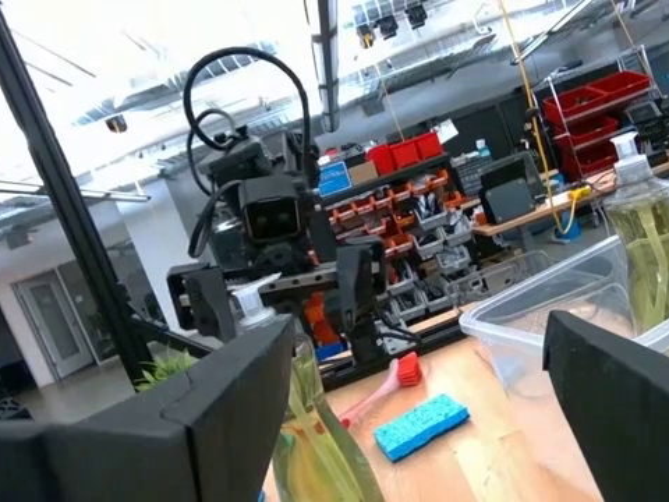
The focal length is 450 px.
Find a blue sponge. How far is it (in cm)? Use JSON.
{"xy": [404, 434], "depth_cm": 50.8}
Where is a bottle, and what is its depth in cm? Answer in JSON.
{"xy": [637, 209], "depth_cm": 39.2}
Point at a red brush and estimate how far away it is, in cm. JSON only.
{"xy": [404, 370], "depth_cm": 67.3}
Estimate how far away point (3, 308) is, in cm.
490.1
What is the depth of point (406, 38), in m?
4.816
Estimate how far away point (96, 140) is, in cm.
462.7
